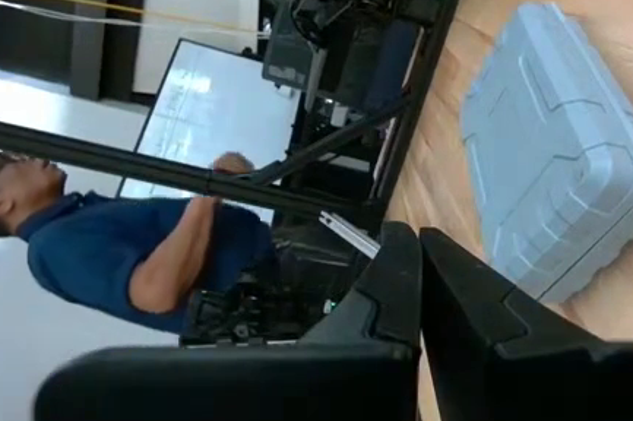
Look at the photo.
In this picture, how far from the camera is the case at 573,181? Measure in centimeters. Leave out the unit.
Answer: 24.4
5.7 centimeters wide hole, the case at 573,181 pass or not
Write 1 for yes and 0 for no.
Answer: 0
